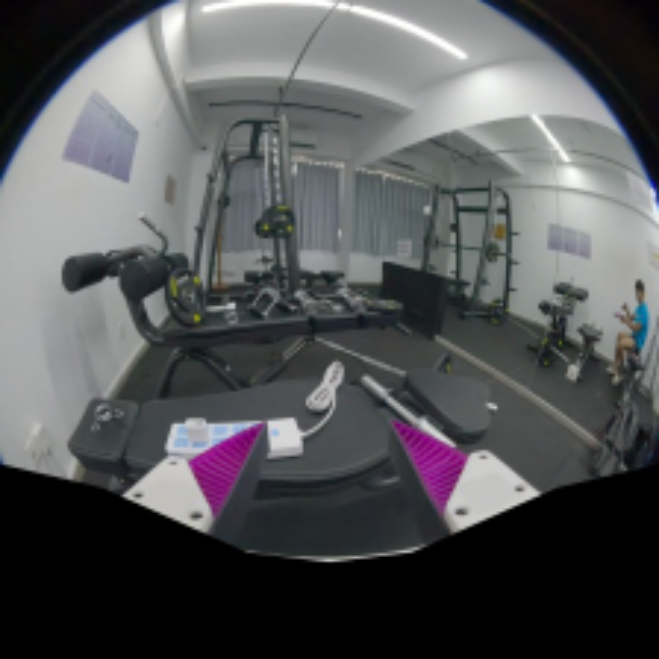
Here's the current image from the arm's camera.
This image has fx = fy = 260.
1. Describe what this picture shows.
A fisheye view of a small gym with weight equipment, padded benches and a large wall mirror, with a white power strip on the nearest bench and two gripper fingers in front.
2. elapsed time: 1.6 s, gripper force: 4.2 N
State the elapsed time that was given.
1.6 s
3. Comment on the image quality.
The image is evenly lit but low in resolution, with strong fisheye distortion and slightly soft detail.
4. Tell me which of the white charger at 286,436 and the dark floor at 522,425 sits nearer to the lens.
white charger
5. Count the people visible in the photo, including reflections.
There is one person visible.
